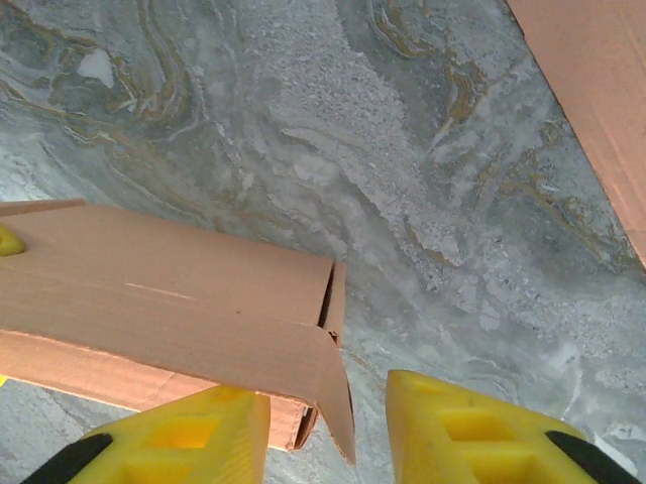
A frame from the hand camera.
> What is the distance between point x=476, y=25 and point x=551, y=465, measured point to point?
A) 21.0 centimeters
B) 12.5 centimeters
A
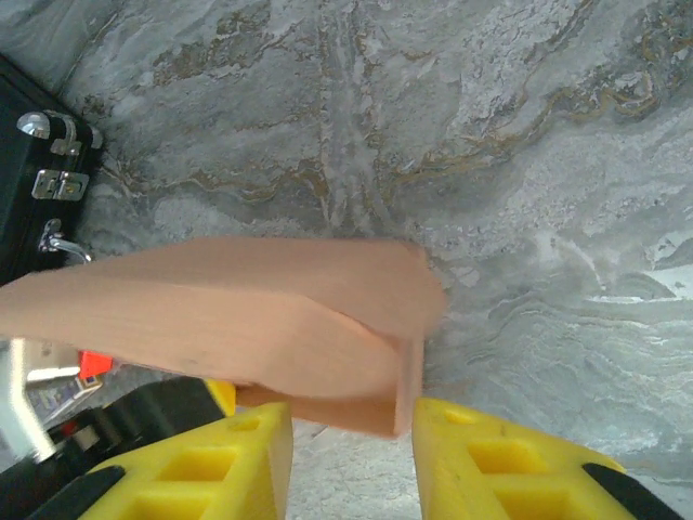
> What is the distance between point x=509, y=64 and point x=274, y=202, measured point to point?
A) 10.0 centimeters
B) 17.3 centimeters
B
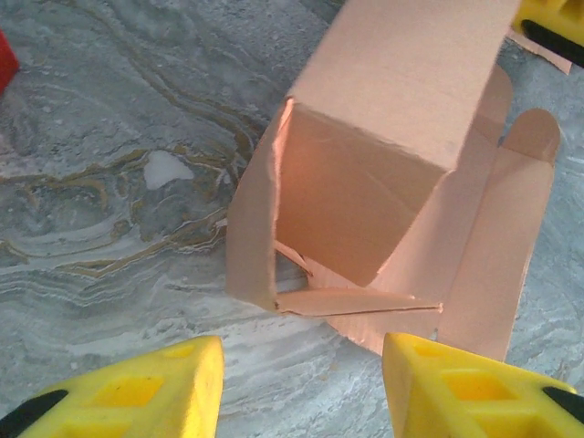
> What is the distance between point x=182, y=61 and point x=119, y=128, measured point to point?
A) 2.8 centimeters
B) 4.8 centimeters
B
